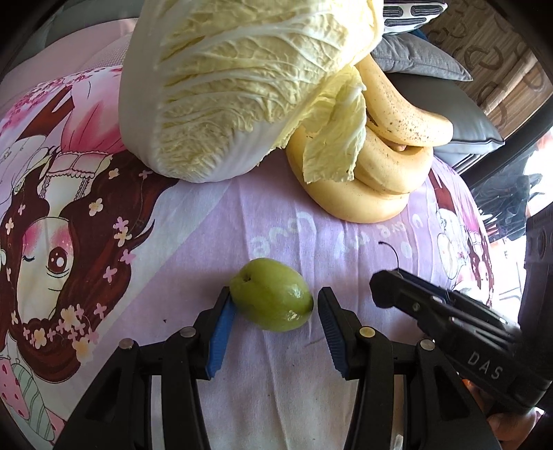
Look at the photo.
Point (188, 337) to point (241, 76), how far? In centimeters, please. The distance is about 9.8 cm.
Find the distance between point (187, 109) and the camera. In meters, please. I'd say 0.066 m.
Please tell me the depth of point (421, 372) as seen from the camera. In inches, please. Roughly 1.9 in.
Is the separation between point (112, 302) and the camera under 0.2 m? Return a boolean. true
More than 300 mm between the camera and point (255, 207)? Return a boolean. false
